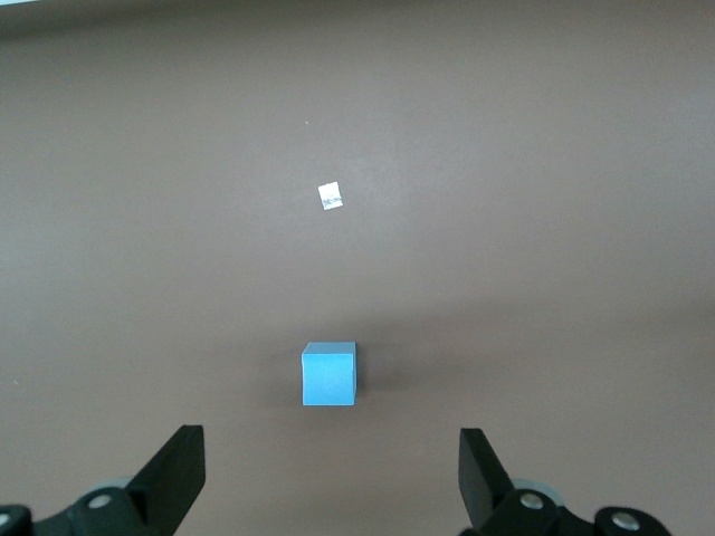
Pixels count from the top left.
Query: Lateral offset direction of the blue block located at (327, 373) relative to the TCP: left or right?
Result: Going by the photo, left.
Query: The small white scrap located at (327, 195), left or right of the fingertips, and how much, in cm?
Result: Looks like 3.1 cm to the left.
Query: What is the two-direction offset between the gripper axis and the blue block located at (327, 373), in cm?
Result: Move 2.8 cm to the left and 8.2 cm down.
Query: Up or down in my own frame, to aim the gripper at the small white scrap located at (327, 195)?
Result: Go up.
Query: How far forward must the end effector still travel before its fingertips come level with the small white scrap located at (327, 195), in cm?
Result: Looks like 38.6 cm.
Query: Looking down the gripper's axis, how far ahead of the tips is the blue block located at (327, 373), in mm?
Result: 326 mm in the pointing direction.
